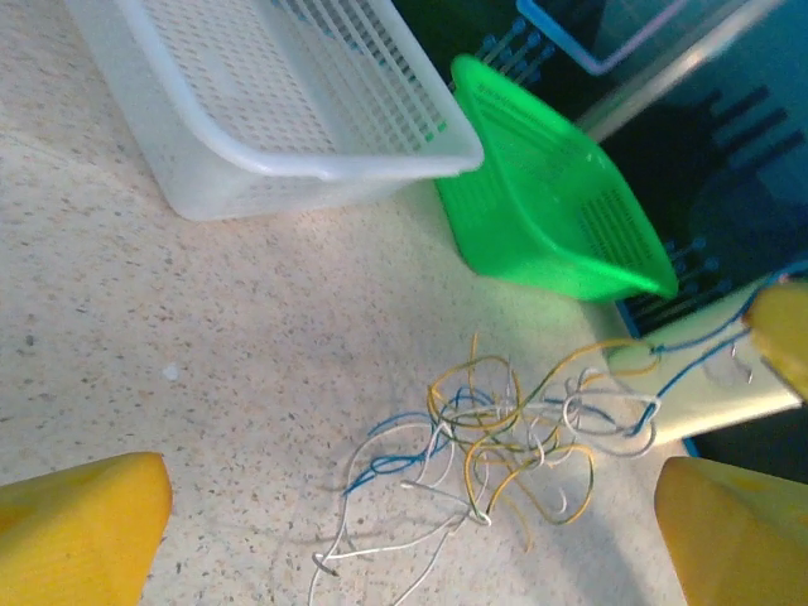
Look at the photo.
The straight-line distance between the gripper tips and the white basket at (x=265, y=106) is 0.39 m.
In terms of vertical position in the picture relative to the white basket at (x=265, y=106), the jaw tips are further down.
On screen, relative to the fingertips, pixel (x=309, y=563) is lower.
